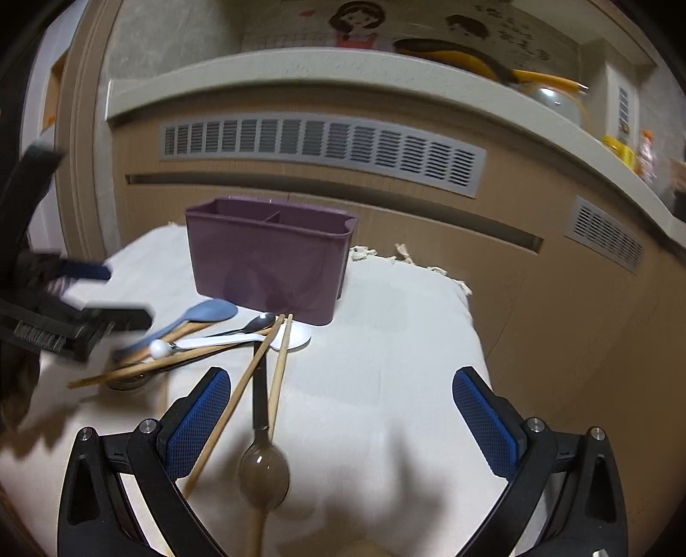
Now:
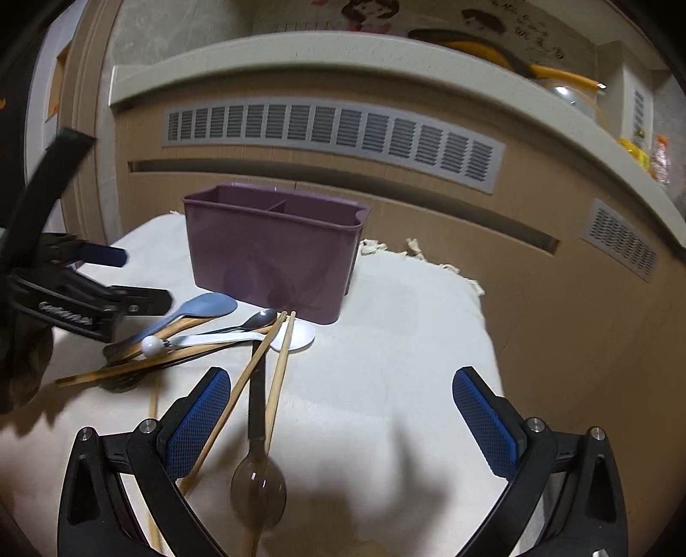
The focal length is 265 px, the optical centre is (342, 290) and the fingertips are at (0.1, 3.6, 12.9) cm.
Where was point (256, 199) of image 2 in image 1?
[252, 211]
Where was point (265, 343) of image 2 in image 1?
[265, 343]
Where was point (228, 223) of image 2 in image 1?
[227, 234]
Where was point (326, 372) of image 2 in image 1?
[323, 369]
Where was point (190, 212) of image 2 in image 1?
[191, 224]
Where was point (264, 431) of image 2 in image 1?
[268, 423]
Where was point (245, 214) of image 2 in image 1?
[243, 225]
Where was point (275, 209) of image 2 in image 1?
[271, 220]
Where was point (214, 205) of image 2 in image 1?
[214, 217]
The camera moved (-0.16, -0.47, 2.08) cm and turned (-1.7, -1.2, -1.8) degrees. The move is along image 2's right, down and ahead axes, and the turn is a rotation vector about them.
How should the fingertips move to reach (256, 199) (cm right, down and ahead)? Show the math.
Same point in image 1: (252, 211)
Lens distortion: small
With the camera's turn undone = (252, 211) rotated by (1.7, 1.2, 1.8) degrees = (260, 200)
Disparity in x = 260 − 256 = 4 px, too small to triangulate
Depth by eye ≈ 28.7 cm
Right of the camera ≈ -10.1 cm
Down from the camera ≈ -10.7 cm
From the fingertips = (right, down, depth) − fingertips = (-10.1, -10.7, 28.7) − (0.1, 3.6, 12.9) = (-10.2, -14.3, 15.8) cm
Between the fingers? no
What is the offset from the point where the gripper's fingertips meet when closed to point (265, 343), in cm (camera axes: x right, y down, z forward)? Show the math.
Same point in image 1: (265, 343)
Lens distortion: too large to triangulate
Depth by eye ≈ 21.5 cm
Right of the camera ≈ -6.5 cm
Down from the camera ≈ 4.5 cm
From the fingertips = (right, down, depth) − fingertips = (-6.5, 4.5, 21.5) − (0.1, 3.6, 12.9) = (-6.6, 0.9, 8.6) cm
Between the fingers? no
